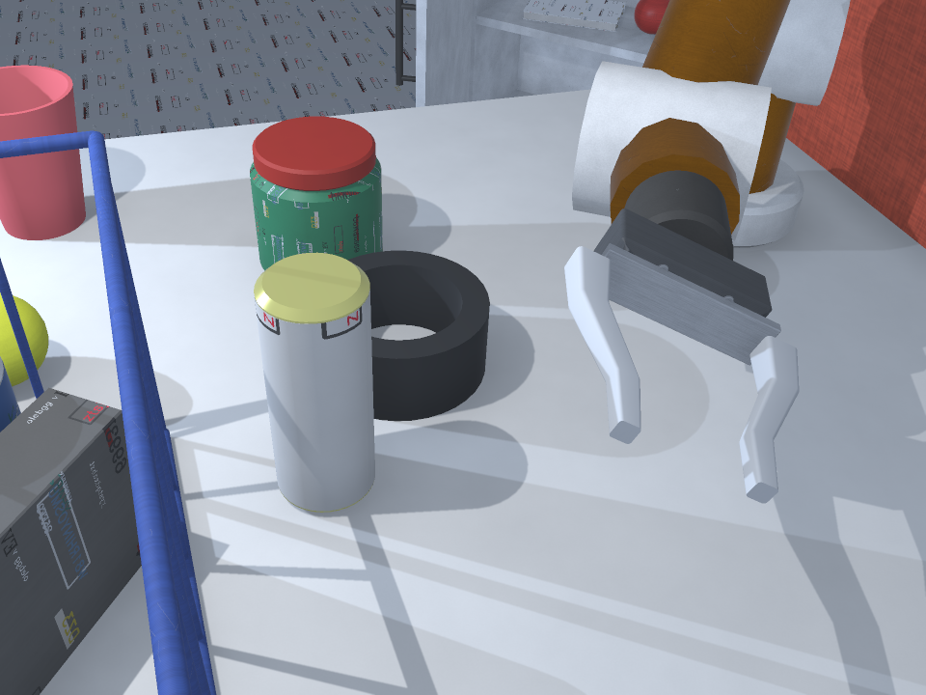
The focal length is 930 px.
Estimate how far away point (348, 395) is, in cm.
44.5
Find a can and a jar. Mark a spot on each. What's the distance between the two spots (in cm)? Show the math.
Can: pixel (318, 378), depth ≈ 43.1 cm
Jar: pixel (316, 189), depth ≈ 59.4 cm
Difference in the image plane ≈ 11.8 cm
Depth difference = 59.4 - 43.1 = 16.3 cm
Total distance = √(difference in the image plane² + depth difference²) = √(11.8² + 16.3²) = 20.1 cm
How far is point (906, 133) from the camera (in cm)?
72.1
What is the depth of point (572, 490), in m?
0.514
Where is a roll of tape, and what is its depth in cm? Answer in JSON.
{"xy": [436, 358], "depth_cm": 52.7}
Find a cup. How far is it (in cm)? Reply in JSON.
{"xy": [40, 179], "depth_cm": 64.9}
